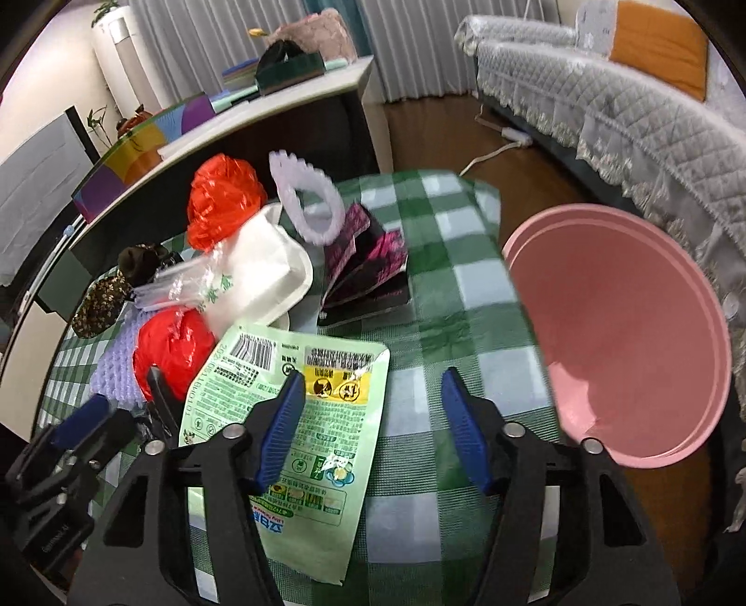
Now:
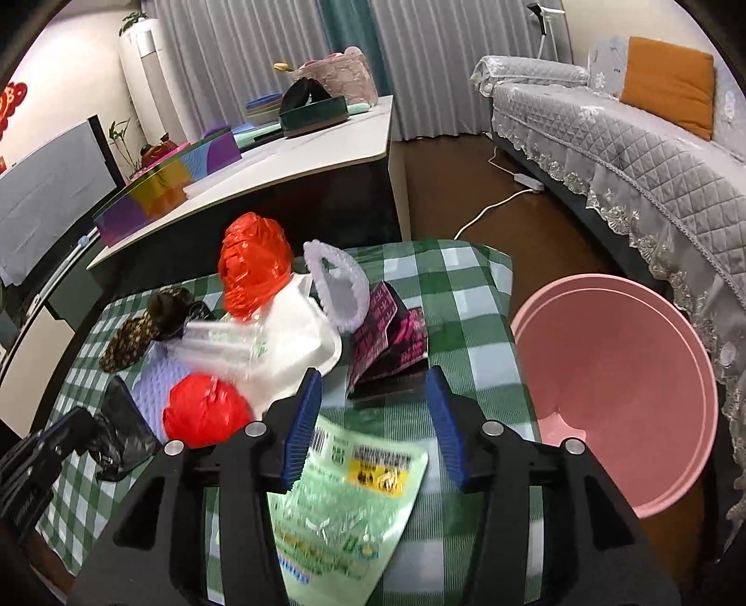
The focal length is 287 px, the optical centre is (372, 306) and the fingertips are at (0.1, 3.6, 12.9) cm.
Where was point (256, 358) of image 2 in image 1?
[223, 292]
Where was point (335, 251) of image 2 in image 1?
[304, 164]
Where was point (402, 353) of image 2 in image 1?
[379, 271]
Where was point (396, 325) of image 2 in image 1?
[371, 243]
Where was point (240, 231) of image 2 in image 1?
[208, 171]
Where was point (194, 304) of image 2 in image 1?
[166, 256]
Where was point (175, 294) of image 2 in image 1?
[147, 247]
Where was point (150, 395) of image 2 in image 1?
[123, 353]
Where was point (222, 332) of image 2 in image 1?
[189, 270]
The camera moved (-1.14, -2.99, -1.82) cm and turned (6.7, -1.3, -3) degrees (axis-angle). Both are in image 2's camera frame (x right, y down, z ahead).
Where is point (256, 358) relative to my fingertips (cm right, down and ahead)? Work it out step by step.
Same point in image 1: (223, 292)
Lens distortion: too large to triangulate
Estimated depth: about 18.2 cm
Right of the camera: about -7.9 cm
Down from the camera: about 3.6 cm
Offset = (right, down, depth) - fingertips = (-7.9, 3.6, 18.2) - (0.1, 3.6, 12.9) = (-8.0, 0.0, 5.3) cm
Between the fingers? no
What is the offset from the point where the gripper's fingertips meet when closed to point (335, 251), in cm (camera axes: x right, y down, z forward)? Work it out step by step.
Same point in image 1: (304, 164)
Lens distortion: too large to triangulate
Estimated depth: about 17.8 cm
Right of the camera = (x - centre x) * depth / focal length = (335 - 372) * 17.8 / 287 = -2.3 cm
Down from the camera = (y - centre y) * depth / focal length = (251 - 306) * 17.8 / 287 = -3.4 cm
Offset = (right, down, depth) - fingertips = (-2.3, -3.4, 17.8) - (0.1, 3.6, 12.9) = (-2.4, -7.0, 4.9) cm
Between the fingers? no
